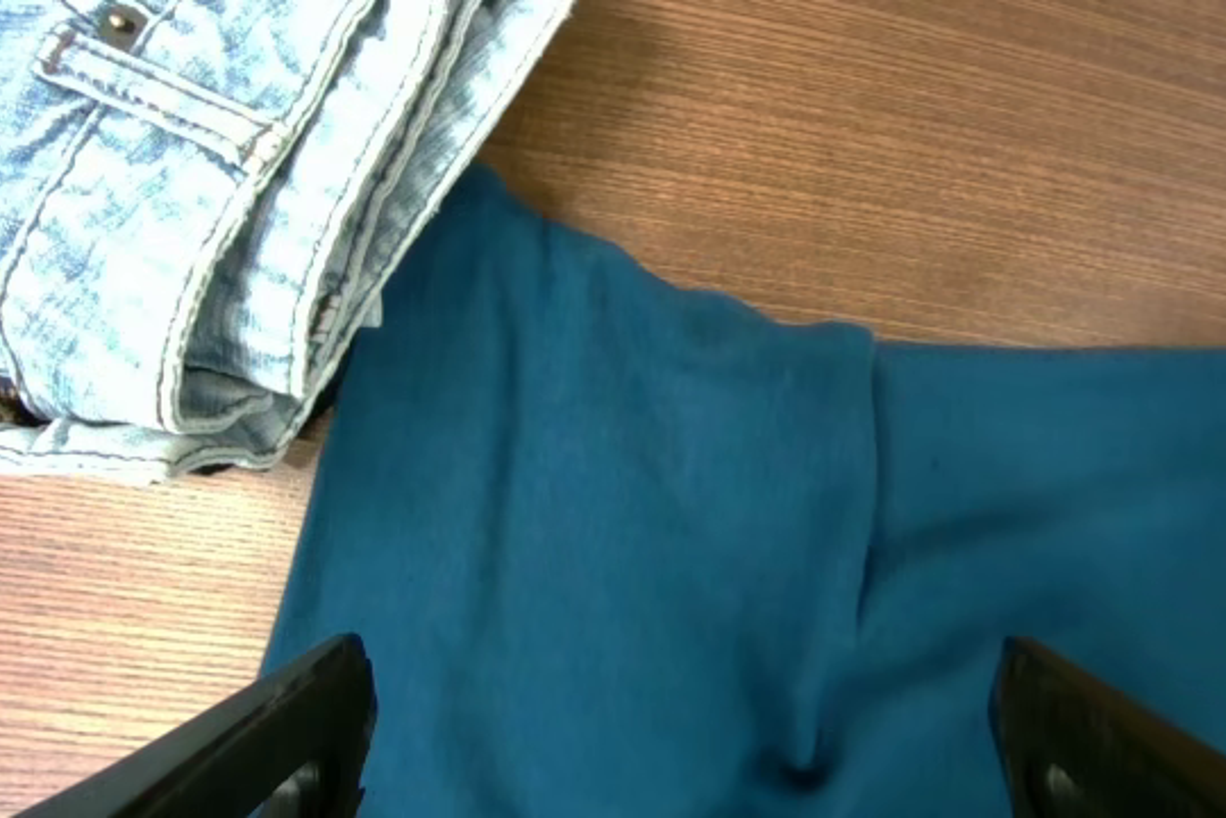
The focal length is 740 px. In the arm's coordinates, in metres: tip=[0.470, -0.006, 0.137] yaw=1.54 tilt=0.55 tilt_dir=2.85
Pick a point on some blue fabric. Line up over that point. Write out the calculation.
Blue fabric: at (695, 530)
Going straight down, the gripper lands at: (612, 548)
Offset right in the image: about 0.028 m
Offset up in the image: about 0.006 m
Image right, in the arm's axes = (cos(yaw), sin(yaw)) = (cos(1.54), sin(1.54)) = (0.031, 1.000)
Image up, in the arm's axes = (-sin(yaw), cos(yaw)) = (-1.000, 0.031)
Move = offset right * image right + offset up * image up = 0.028 * (0.031, 1.000) + 0.006 * (-1.000, 0.031) = (-0.005, 0.028) m
New position = tip + move = (0.470, -0.006) + (-0.005, 0.028) = (0.465, 0.022) m
Length of the move = sqrt((-0.005)^2 + 0.028^2) = 0.028 m
Lined up before the move (within 0.02 m)? 0.028 >= 0.02, so no
